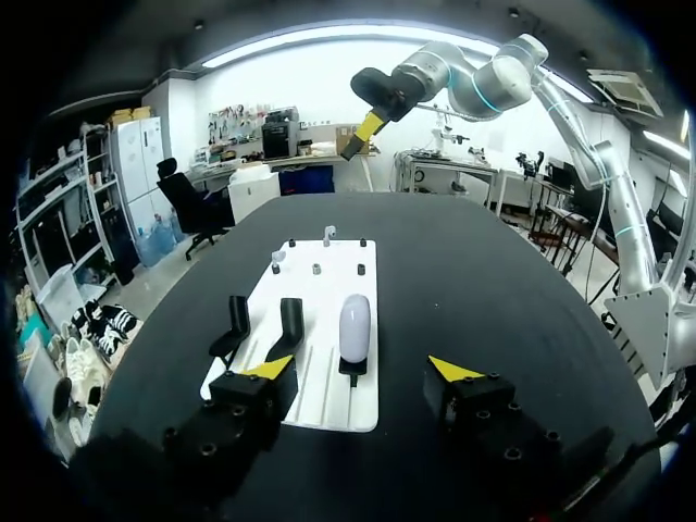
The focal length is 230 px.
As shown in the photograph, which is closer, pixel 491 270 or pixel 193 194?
pixel 491 270

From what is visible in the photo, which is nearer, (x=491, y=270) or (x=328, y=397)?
(x=328, y=397)

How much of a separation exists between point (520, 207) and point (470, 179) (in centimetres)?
113.8

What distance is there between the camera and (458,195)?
8.995 feet

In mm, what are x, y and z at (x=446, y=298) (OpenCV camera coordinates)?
(104, 31, 275)

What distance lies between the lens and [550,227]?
2513 mm

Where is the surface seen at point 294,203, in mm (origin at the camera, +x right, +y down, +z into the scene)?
(-201, -202, 620)

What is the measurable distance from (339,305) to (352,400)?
116mm

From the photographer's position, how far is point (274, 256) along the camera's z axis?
0.943ft

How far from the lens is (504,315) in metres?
0.24

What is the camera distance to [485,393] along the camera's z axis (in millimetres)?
64

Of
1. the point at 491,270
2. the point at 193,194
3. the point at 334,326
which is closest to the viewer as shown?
the point at 334,326

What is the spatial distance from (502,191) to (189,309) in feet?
10.65

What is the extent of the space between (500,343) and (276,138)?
282.2 centimetres

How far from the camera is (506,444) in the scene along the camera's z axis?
0.04 m

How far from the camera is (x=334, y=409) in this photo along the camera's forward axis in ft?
0.51

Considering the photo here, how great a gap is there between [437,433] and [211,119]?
413.9cm

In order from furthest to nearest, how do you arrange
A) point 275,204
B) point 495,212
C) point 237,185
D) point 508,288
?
point 495,212 → point 237,185 → point 275,204 → point 508,288

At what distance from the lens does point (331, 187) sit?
2764 mm

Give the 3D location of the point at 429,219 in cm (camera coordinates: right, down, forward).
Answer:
(15.0, -12.6, 50.4)

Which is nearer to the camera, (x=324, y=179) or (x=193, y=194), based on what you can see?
(x=193, y=194)

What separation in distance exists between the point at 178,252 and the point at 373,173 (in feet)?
8.85

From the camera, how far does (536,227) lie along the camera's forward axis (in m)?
2.50
